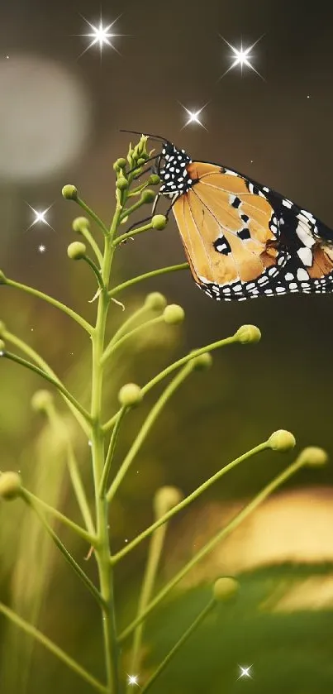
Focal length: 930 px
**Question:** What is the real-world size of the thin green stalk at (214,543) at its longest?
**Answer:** 5.6 centimeters

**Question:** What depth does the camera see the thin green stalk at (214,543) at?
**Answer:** 19.9 centimeters

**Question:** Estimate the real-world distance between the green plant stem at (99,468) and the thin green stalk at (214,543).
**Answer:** 3.0 centimeters

